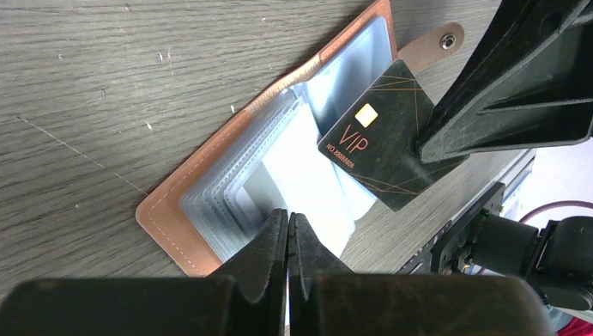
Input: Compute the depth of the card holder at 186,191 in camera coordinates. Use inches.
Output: 5.1
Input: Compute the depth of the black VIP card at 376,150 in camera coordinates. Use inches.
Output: 7.4
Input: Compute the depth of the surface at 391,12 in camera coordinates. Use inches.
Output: 8.3
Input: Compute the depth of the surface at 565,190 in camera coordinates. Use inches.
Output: 24.9
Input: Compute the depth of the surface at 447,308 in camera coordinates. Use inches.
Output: 1.3
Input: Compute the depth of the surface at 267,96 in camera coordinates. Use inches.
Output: 6.1
